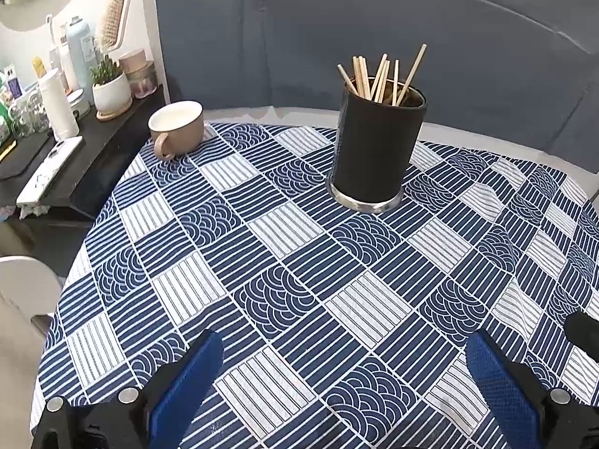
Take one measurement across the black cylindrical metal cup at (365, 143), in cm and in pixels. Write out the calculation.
True span: about 9.8 cm
Edge pixels: (337, 136), (411, 155)
Span in pixels = sqrt((411 - 337)^2 + (155 - 136)^2) = 76 px
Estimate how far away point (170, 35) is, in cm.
41.5
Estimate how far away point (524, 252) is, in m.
0.426
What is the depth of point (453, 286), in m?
0.372
